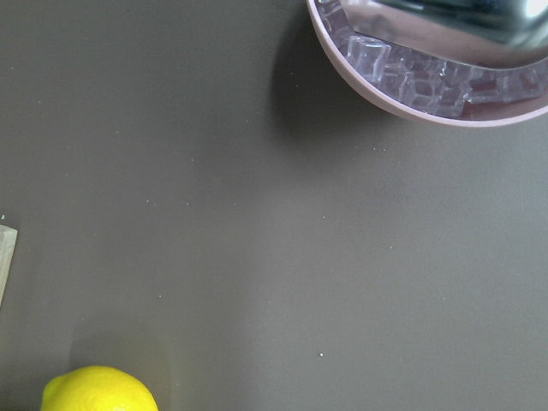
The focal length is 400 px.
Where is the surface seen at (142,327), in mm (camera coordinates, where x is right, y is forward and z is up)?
(-110, 328, -102)

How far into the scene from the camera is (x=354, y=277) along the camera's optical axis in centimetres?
32.9

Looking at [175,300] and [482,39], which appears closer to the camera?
[482,39]

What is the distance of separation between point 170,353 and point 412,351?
7.92 inches

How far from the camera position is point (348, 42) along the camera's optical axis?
25.8 cm

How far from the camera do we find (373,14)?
0.248m

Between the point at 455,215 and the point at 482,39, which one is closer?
the point at 482,39

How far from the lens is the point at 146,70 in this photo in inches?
12.72

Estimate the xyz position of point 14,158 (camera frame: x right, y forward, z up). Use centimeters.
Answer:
(-21.3, 32.4, 3.7)

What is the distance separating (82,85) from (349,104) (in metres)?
0.219

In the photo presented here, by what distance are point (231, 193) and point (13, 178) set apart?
17.9 centimetres

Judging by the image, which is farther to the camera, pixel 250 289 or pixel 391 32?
pixel 250 289

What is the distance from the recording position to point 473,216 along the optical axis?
12.96 inches

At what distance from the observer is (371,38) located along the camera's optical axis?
257 millimetres

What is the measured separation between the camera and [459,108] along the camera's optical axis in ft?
0.897

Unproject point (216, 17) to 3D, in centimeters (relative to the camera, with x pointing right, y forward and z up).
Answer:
(-4.8, 32.3, 15.2)

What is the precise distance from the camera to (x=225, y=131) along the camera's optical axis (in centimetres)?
32.5

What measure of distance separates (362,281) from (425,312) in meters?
0.059

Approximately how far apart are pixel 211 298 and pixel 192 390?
7.8 centimetres

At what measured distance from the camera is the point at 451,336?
0.331 metres

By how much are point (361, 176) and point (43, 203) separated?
0.263m
